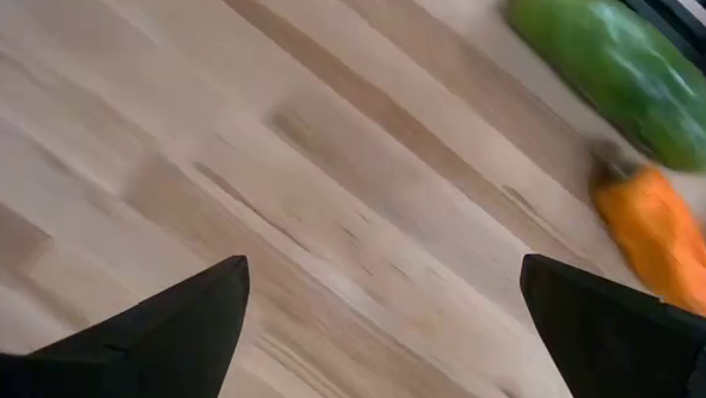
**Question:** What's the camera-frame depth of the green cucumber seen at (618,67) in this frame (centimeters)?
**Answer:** 20.8 cm or so.

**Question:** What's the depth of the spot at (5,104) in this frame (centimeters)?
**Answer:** 23.0 cm or so.

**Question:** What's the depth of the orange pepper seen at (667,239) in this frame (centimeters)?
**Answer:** 22.3 cm or so.

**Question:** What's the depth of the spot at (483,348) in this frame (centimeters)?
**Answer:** 25.8 cm or so.

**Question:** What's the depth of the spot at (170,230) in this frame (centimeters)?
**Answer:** 24.2 cm or so.

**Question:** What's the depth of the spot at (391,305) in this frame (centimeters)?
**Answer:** 25.2 cm or so.

